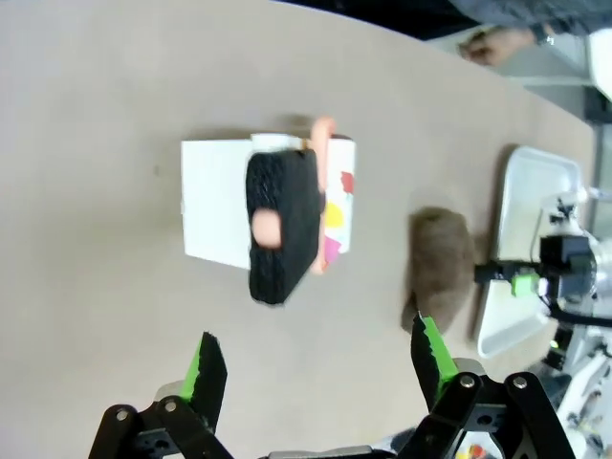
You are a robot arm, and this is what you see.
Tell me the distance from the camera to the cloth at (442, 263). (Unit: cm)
41.5
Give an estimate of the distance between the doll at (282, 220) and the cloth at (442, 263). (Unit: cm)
30.2
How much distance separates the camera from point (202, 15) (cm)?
25.2
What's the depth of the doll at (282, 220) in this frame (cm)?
17.3
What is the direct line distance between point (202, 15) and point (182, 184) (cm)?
15.8
